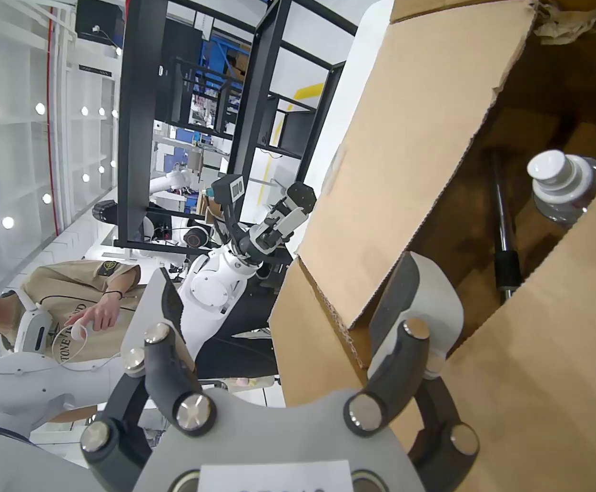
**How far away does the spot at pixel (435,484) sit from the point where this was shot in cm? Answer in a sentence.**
In camera coordinates, the spot at pixel (435,484) has a depth of 5.6 centimetres.

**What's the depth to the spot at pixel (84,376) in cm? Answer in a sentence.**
The camera is separated from the spot at pixel (84,376) by 44.4 centimetres.

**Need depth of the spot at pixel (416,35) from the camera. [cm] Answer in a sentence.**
The distance between the lens and the spot at pixel (416,35) is 15.2 centimetres.

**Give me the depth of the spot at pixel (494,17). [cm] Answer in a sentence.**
Along the camera's viewing axis, the spot at pixel (494,17) is 10.5 centimetres out.

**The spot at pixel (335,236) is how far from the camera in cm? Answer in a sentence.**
Along the camera's viewing axis, the spot at pixel (335,236) is 22.4 centimetres out.

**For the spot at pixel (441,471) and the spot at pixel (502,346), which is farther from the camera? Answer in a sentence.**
Given the spot at pixel (441,471) and the spot at pixel (502,346), the farther one from the lens is the spot at pixel (502,346).

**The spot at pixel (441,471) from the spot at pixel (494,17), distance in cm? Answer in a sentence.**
Taking depth into account, the spot at pixel (441,471) and the spot at pixel (494,17) are 19.7 centimetres apart.

